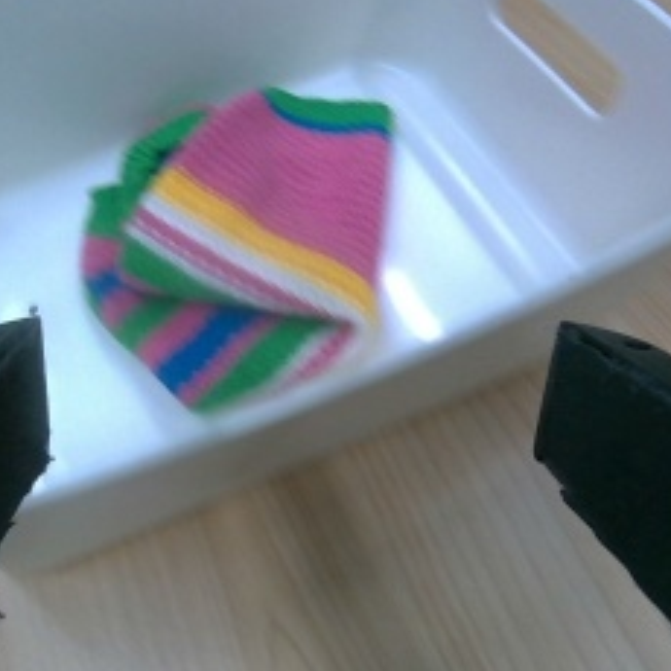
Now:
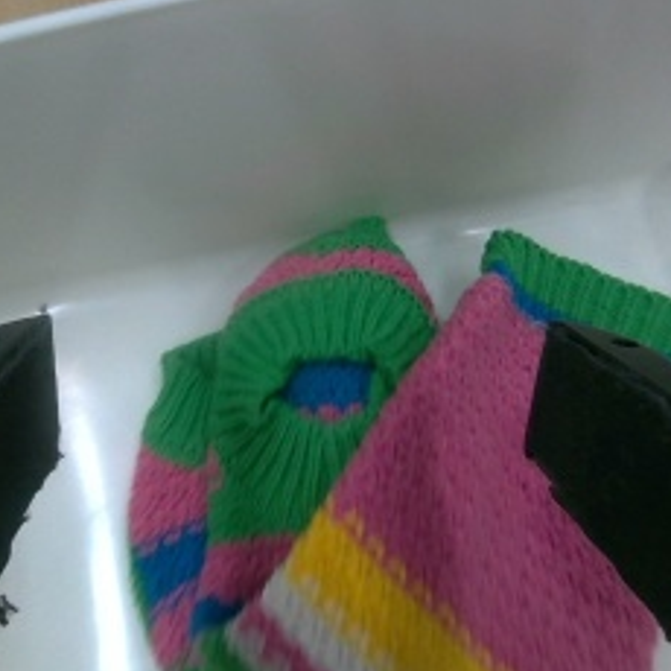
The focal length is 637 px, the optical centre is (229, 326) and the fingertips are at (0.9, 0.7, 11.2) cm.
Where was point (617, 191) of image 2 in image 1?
[334, 68]
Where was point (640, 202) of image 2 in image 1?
[352, 74]
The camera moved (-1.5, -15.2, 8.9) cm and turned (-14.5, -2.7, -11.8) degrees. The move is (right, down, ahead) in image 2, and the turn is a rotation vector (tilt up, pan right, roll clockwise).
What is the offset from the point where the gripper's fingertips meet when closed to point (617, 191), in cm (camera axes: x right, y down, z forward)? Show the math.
Match in image 1: (334, 68)
Lens distortion: small
With the camera's turn undone = (334, 68) rotated by (14.5, 2.7, 11.8) degrees = (460, -113)
Parallax in y = -113 − 191 = -304 px
Pixels from centre = -113 − 326 = -439 px
Depth = (focal length × move down − pixels from centre × move ahead) ÷ parallax = (637 × (-15.2) − (-439) × 8.9) ÷ (-304) = (-9682.4 − (-3907.1)) ÷ (-304) = -5775.3 ÷ (-304) = 19.0 cm
Right of the camera = (x − centre x) × depth ÷ focal length = (617 − 229) × 19.0 ÷ 637 = 11.6 cm
Down from the camera = (y − centre y) × depth ÷ focal length = (191 − 326) × 19.0 ÷ 637 = -4.0 cm
Offset = (right, down, depth) − fingertips = (11.6, -4.0, 19.0) − (0.9, 0.7, 11.2) = (10.7, -4.7, 7.8) cm
Between the fingers? no
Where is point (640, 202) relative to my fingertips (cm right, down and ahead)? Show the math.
Match in image 1: (352, 74)
Lens distortion: small
With the camera's turn undone = (352, 74) rotated by (14.5, 2.7, 11.8) degrees = (479, -101)
Parallax in y = -101 − 202 = -303 px
Pixels from centre = -101 − 326 = -427 px
Depth = (focal length × move down − pixels from centre × move ahead) ÷ parallax = (637 × (-15.2) − (-427) × 8.9) ÷ (-303) = (-9682.4 − (-3800.3)) ÷ (-303) = -5882.1 ÷ (-303) = 19.4 cm
Right of the camera ≈ 12.7 cm
Down from the camera ≈ -3.8 cm
Offset = (right, down, depth) − fingertips = (12.7, -3.8, 19.4) − (0.9, 0.7, 11.2) = (11.8, -4.5, 8.2) cm
Between the fingers? no
